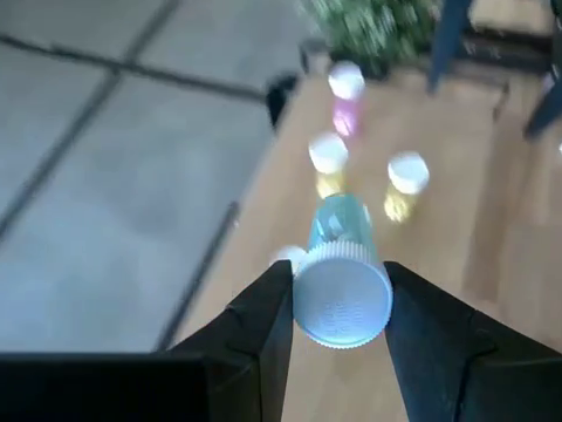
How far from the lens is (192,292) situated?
1.343 metres

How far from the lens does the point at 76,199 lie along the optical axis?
1585 millimetres

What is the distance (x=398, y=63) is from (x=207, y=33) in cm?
171.5

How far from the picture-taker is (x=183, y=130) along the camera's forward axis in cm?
167.3

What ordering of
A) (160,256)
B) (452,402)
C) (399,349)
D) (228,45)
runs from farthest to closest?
(228,45), (160,256), (399,349), (452,402)

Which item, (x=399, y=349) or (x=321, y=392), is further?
(x=321, y=392)

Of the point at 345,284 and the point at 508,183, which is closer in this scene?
the point at 345,284

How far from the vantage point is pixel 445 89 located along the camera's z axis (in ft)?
1.824

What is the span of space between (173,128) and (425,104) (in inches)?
58.00

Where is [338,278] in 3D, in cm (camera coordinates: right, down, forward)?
(1.4, 1.6, 8.8)

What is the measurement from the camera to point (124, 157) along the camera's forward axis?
5.413 ft

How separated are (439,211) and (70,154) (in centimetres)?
175.1

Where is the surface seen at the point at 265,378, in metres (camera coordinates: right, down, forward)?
(-0.003, 0.028, 0.063)

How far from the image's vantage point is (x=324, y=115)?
0.378 m

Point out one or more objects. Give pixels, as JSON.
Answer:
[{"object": "teal bottle", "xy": [341, 239]}]

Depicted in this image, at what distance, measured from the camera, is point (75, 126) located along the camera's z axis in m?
1.774

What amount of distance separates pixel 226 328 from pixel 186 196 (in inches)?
59.03

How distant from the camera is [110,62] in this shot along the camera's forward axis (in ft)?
6.374
